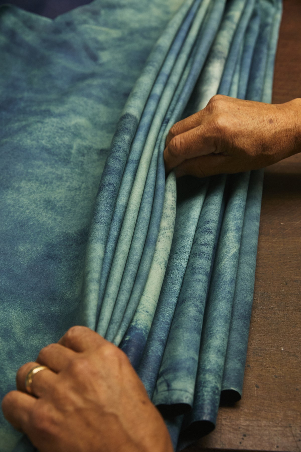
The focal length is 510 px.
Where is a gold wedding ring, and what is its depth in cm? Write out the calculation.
Position in the image: (31, 377)
Opposite edges: (26, 390), (39, 365)
Size in the image = sqrt((39 - 26)**2 + (390 - 365)**2) = 28 px
Actual size ~ 2.0 cm
Depth = focal length * actual size / size in the image = 510 * 2.0 / 28 = 36.4 cm
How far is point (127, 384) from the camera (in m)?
0.352
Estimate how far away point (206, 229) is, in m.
0.460
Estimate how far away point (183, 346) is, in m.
0.387
